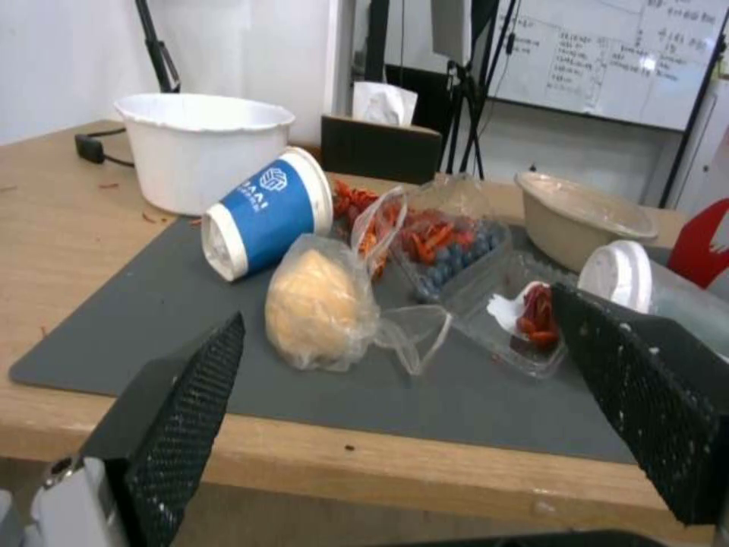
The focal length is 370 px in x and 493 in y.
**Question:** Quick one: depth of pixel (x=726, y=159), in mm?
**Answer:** 476 mm

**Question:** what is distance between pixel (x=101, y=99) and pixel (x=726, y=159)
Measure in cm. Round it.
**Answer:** 109 cm

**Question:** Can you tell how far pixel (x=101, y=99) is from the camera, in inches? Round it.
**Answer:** 31 in

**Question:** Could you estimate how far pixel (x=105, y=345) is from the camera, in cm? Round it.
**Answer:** 28 cm

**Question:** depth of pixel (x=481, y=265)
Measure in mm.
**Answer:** 420 mm

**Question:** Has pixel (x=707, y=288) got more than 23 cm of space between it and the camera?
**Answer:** Yes

